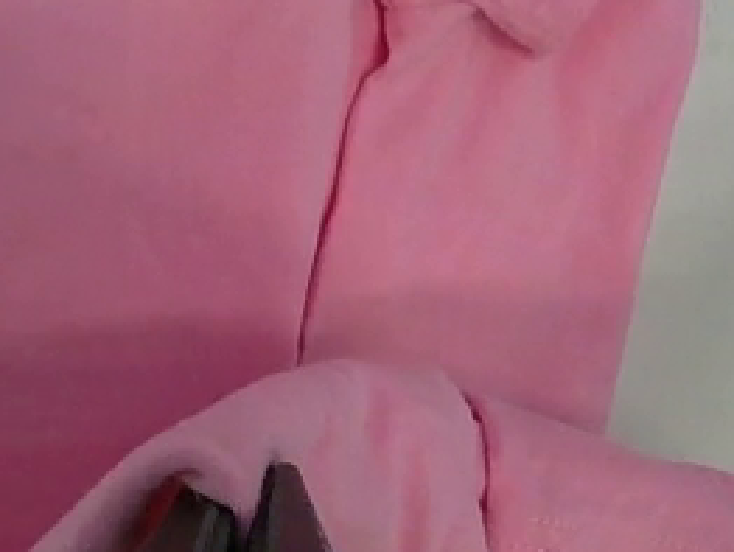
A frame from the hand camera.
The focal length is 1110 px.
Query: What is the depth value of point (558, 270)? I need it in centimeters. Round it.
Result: 32 centimeters
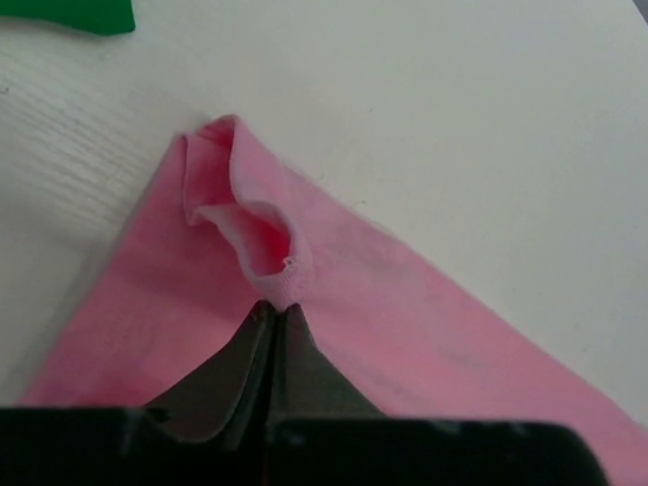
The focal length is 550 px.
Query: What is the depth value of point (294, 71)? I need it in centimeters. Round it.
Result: 23 centimeters
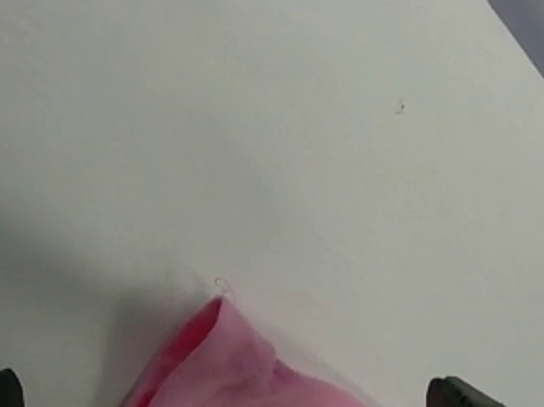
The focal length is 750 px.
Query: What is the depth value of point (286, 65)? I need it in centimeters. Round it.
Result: 20 centimeters
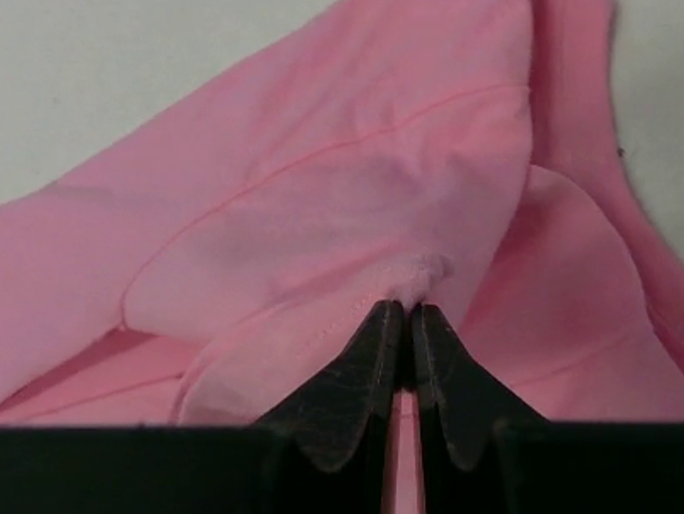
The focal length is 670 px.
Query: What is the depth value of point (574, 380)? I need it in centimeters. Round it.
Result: 23 centimeters
